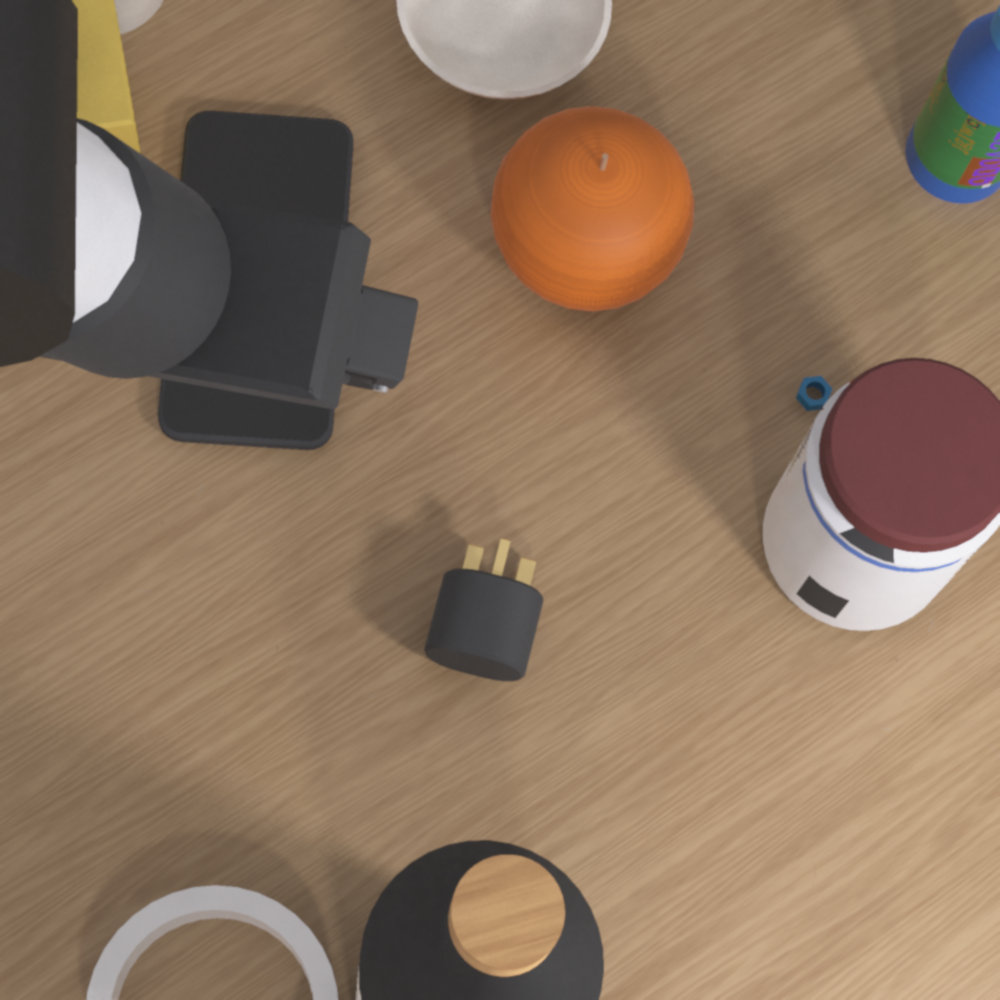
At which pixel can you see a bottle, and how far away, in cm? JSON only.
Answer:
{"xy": [481, 930], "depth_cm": 60.9}

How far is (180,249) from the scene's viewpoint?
0.609m

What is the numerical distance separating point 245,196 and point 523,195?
0.130 meters

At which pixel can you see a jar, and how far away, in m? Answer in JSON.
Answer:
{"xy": [887, 494], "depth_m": 0.846}

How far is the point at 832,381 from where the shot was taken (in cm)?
98.9

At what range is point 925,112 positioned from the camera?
0.989m

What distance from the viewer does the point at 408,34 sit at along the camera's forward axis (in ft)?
3.261

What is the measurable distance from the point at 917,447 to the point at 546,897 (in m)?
0.304

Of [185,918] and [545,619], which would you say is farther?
[545,619]

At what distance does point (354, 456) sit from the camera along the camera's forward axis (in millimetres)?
964

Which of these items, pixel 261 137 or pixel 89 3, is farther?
pixel 261 137

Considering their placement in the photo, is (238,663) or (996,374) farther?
(996,374)

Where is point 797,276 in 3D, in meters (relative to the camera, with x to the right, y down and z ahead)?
(0.128, -0.096, 1.002)

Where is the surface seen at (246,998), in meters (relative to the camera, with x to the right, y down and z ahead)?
(-0.098, 0.192, 0.894)

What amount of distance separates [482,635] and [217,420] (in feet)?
0.483

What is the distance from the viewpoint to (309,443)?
95.7 centimetres

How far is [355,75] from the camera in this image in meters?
1.018

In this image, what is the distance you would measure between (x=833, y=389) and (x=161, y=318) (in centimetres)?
43.8

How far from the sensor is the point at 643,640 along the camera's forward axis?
948 millimetres
